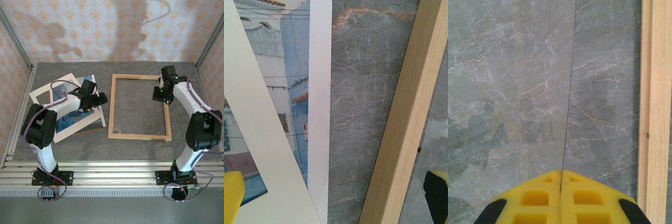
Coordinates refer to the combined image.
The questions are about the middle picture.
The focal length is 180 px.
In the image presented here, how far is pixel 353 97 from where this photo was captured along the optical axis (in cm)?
15.2

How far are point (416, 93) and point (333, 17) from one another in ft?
0.290

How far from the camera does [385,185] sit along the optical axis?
0.499 ft

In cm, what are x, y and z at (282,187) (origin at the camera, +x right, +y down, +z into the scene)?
(-3.8, 5.3, 12.9)

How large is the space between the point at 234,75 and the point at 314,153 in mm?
76

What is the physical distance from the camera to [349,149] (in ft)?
0.508

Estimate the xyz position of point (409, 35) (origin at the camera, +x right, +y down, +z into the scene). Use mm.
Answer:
(69, -71, 173)

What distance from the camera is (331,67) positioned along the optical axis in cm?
14.1

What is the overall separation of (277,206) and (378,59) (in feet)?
0.463

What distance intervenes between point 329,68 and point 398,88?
2.76 inches

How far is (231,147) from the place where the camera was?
113mm

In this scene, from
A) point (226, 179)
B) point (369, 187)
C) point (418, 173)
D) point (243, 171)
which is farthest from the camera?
point (418, 173)

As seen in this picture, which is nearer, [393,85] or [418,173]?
[393,85]

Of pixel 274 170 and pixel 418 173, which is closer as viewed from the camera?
pixel 274 170

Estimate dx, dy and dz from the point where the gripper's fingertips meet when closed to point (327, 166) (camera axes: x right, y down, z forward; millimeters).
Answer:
(-5, 8, 50)

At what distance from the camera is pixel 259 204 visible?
0.403 feet

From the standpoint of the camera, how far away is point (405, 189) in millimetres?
153

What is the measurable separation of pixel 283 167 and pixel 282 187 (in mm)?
14

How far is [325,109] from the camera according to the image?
0.453 ft

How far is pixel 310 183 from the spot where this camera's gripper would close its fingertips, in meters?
0.052

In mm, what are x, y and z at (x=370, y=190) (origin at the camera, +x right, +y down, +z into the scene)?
(31, 70, 164)

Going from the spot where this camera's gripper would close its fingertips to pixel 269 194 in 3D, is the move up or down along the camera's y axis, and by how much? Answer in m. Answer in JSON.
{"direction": "down", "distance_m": 0.022}

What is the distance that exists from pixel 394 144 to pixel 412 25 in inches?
4.40

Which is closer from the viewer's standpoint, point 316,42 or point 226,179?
point 226,179

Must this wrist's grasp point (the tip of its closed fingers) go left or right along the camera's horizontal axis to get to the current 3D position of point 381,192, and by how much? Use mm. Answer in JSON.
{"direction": "right", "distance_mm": 39}

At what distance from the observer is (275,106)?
122 mm

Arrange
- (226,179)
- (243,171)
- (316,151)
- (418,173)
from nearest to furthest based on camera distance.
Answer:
(226,179)
(243,171)
(316,151)
(418,173)
